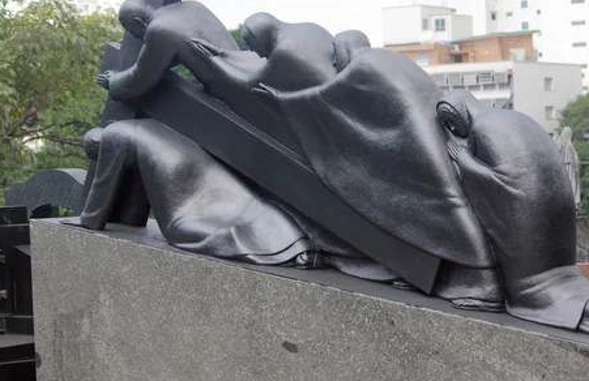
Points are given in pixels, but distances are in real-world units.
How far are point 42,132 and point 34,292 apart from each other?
11584mm

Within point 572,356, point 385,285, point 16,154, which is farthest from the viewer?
point 16,154

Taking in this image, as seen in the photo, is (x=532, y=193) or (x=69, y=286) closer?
(x=532, y=193)

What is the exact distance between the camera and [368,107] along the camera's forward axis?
689cm

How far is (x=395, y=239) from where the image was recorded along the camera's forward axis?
6.84 meters

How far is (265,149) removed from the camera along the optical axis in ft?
24.7

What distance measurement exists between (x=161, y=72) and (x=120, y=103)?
573mm

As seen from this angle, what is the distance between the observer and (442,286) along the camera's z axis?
6.63 metres

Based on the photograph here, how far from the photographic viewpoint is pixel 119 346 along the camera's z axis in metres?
7.70

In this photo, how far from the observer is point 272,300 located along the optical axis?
22.8 feet

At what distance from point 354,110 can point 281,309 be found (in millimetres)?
1230

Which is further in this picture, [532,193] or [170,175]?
[170,175]

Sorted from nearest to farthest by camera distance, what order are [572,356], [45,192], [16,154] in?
[572,356], [45,192], [16,154]

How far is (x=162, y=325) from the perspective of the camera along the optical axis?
7.48 metres

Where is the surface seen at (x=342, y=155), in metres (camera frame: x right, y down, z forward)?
(0.28, -0.20, 7.06)

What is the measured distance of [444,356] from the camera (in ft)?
20.6

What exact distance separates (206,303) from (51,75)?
10.8m

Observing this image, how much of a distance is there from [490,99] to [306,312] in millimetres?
70476

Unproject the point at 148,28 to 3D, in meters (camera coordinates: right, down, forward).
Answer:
(-0.97, -1.08, 7.99)

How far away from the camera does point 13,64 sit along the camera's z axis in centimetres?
1667

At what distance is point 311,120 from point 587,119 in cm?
5875

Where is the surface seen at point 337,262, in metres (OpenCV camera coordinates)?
(0.26, 0.43, 7.17)

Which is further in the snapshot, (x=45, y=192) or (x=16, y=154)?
(x=16, y=154)
